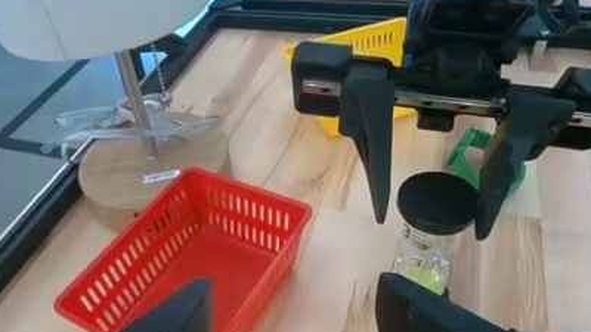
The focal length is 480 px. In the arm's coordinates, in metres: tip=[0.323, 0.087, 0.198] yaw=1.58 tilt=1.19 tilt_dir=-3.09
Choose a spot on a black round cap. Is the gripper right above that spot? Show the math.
Black round cap: at (439, 205)
Going straight down, the gripper lands: below the image
Gap right in the image ≈ 0.082 m
Gap up in the image ≈ 0.134 m
Image right, in the arm's axes = (cos(yaw), sin(yaw)) = (cos(1.58), sin(1.58)) = (-0.009, 1.000)
Image up, in the arm's axes = (-sin(yaw), cos(yaw)) = (-1.000, -0.009)
Move = gap right × image right + gap up × image up = 0.082 × (-0.009, 1.000) + 0.134 × (-1.000, -0.009) = (-0.135, 0.081) m
Goal = tip + move = (0.323, 0.087) + (-0.135, 0.081) = (0.188, 0.168) m
Length of the move = √((-0.135)² + 0.081²) = 0.157 m
Lined up (within 0.02 m)? 0.157 ≥ 0.02, so no
